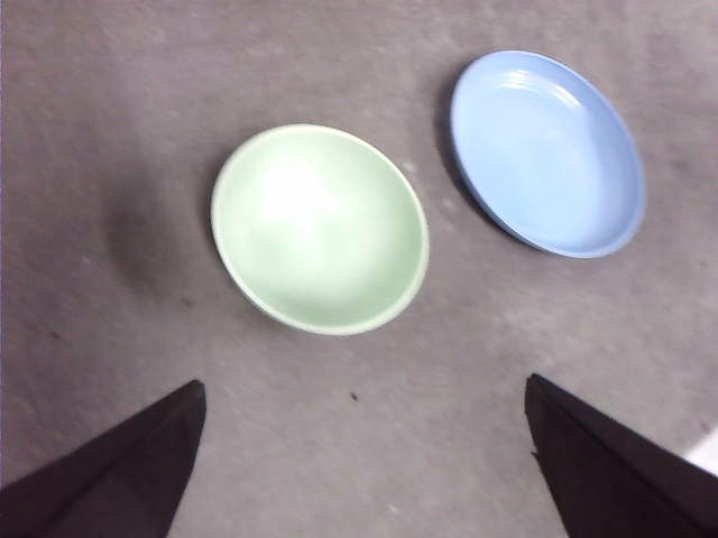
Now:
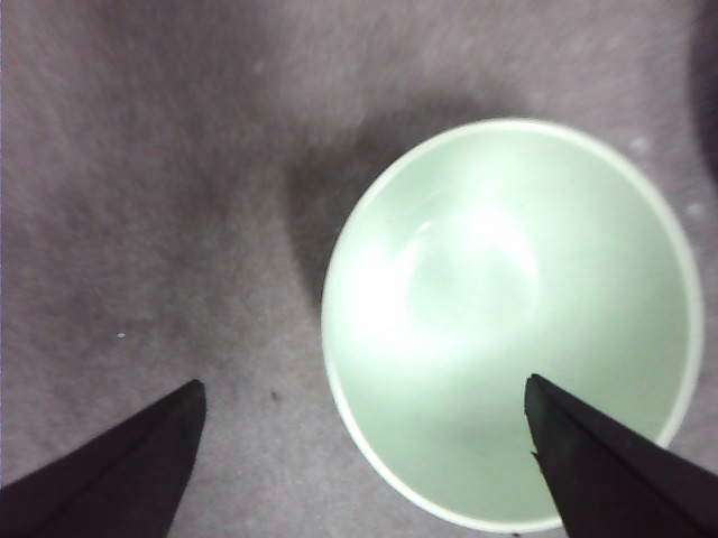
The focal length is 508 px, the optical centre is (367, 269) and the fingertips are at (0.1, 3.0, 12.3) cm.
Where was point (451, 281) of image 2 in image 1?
[293, 233]
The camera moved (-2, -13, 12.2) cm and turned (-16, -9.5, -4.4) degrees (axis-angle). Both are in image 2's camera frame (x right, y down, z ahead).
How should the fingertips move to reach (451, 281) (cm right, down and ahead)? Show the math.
Same point in image 1: (293, 233)
Lens distortion: small
With the camera's turn undone = (293, 233) rotated by (16, 9.5, 4.4) degrees = (385, 82)
Parallax in y = 82 - 281 = -199 px
Pixels from centre = 82 - 269 = -187 px
Depth = (focal length * move down - pixels from centre * move ahead) / parallax = (508 * (-13) - (-187) * 12.2) / (-199) = (-6604 - (-2281.4)) / (-199) = -4322.6 / (-199) = 21.7 cm
Right of the camera = (x - centre x) * depth / focal length = (451 - 367) * 21.7 / 508 = 3.6 cm
Down from the camera = (y - centre y) * depth / focal length = (281 - 269) * 21.7 / 508 = 0.5 cm
Offset = (right, down, depth) - fingertips = (3.6, 0.5, 21.7) - (0.1, 3.0, 12.3) = (3.5, -2.5, 9.4) cm
Between the fingers? no
